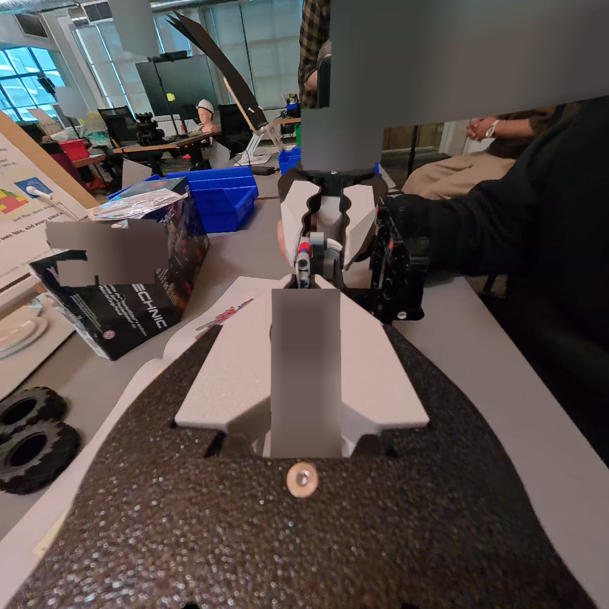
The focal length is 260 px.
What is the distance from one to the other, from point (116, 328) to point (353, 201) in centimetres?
31.0

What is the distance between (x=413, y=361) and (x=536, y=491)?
20.2 centimetres

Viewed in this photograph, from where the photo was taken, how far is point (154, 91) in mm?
4387

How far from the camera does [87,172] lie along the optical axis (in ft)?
6.024

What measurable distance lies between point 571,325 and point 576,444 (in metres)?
0.106

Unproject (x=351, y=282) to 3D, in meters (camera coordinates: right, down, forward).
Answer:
(0.076, -0.035, 0.407)

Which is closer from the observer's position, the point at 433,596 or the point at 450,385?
the point at 433,596

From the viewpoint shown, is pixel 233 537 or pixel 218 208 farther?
pixel 218 208

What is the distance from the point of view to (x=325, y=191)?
0.242m

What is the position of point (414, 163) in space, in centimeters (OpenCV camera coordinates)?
(160.2, -204.9, 371.3)

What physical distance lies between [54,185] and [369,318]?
1.620 feet

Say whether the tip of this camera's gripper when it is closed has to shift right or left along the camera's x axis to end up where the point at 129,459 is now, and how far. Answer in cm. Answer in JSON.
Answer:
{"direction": "left", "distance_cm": 3.9}

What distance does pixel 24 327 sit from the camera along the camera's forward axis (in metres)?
0.377

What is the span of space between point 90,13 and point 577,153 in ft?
27.238

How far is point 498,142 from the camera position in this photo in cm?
121.6

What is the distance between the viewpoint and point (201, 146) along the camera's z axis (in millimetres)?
3784

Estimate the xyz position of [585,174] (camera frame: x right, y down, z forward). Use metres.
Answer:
(0.264, -0.122, 0.240)

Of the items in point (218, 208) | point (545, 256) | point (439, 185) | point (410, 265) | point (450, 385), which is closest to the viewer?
point (450, 385)

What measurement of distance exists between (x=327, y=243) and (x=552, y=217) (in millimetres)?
277

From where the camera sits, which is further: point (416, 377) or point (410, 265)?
point (410, 265)

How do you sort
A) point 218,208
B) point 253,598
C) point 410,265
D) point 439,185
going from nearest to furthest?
point 253,598 → point 410,265 → point 218,208 → point 439,185

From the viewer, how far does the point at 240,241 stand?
572 millimetres

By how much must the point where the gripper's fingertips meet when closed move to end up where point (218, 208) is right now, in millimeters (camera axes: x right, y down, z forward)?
(-193, -201, 421)

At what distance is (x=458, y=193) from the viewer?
3.956 feet

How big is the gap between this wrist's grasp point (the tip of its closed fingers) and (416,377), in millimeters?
91

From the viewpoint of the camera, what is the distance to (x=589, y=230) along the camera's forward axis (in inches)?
9.00

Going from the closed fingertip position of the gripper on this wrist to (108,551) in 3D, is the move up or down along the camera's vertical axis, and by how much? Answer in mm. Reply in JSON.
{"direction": "down", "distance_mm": 54}
